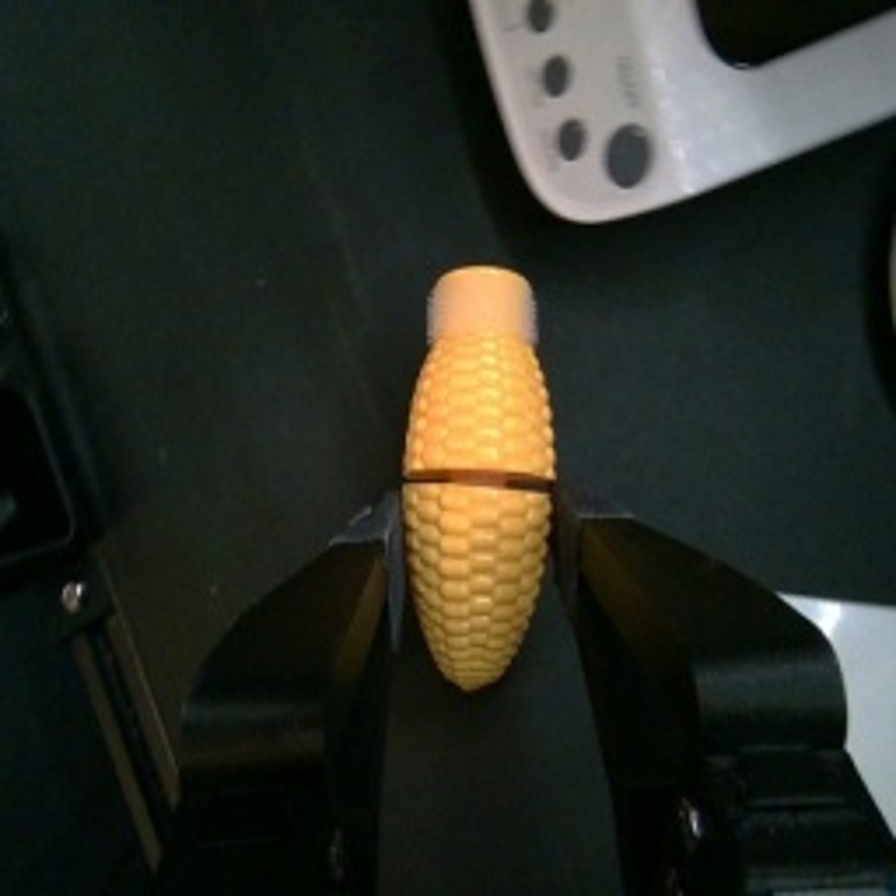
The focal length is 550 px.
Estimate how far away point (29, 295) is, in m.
0.19
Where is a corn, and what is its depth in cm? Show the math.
Pixel: (481, 439)
Opposite edges: (408, 473), (551, 482)
Span in the image = √((551 − 408)² + (482 − 473)²) = 143 px
Real span ≈ 3.4 cm
Distance from the camera = focal length × real span ÷ span in the image = 550 × 3.4 ÷ 143 = 13.1 cm
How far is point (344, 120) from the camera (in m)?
0.19
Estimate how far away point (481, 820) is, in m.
0.18
